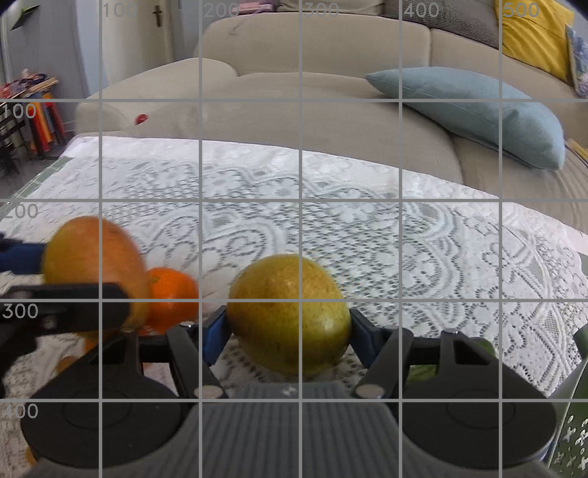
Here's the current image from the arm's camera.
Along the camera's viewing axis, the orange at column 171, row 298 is 16 cm out.
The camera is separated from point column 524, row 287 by 19 cm.
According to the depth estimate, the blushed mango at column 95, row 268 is 9 cm from the camera.
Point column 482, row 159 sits 39 cm from the camera.
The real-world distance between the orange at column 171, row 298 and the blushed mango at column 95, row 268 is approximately 7 cm.
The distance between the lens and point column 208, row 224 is 25 cm.
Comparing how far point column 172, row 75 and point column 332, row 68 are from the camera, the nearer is point column 172, row 75.
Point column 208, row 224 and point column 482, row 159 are 47 cm apart.
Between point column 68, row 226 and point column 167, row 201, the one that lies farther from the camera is point column 167, row 201.
